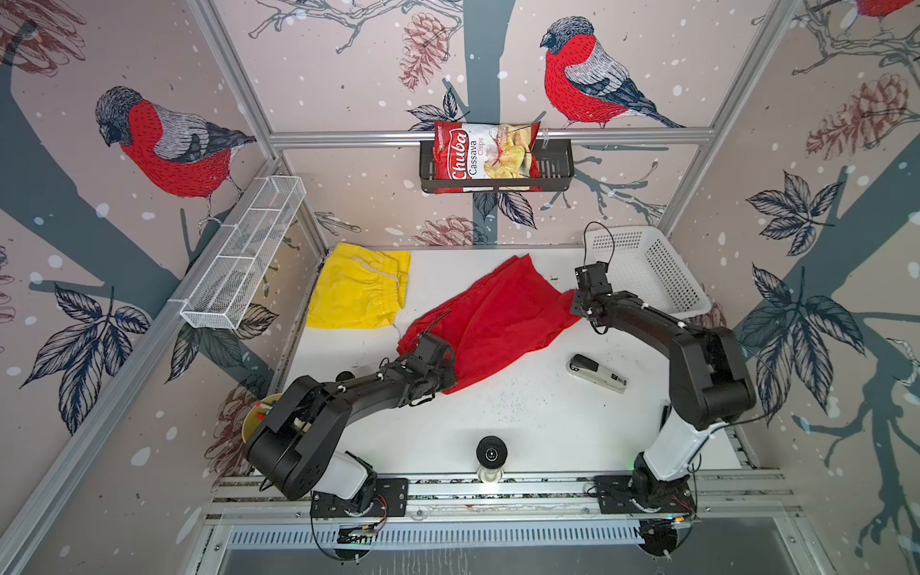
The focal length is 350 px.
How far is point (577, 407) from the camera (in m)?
0.877
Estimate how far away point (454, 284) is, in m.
1.133
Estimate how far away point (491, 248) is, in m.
1.311
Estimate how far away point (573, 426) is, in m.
0.843
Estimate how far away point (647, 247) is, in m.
1.195
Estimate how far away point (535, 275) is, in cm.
115.9
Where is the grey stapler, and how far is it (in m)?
(579, 365), 0.902 m
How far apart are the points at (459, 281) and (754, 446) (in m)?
0.886
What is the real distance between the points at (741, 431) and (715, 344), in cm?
55.0
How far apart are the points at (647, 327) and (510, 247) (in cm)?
74.0
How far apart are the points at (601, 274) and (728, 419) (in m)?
0.353
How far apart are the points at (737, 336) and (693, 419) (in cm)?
54.5
